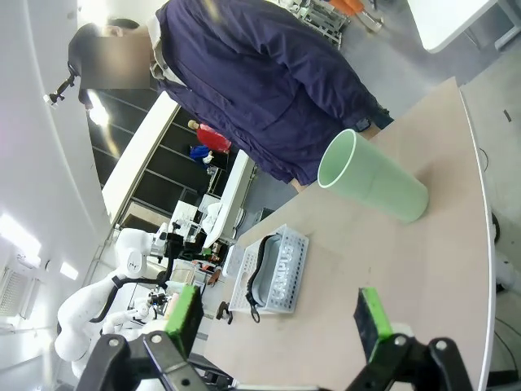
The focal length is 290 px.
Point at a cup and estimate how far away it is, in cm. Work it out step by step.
Pixel: (374, 187)
Edges: (363, 204), (387, 157)
Size in the image = √((387 − 363)² + (204 − 157)²) = 53 px
Physical size ≈ 7.2 cm
Distance from the camera = focal length × physical size ÷ size in the image = 290 × 7.2 ÷ 53 = 39.4 cm
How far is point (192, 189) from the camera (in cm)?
566.8
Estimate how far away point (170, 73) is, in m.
0.745
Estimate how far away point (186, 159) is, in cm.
563.2
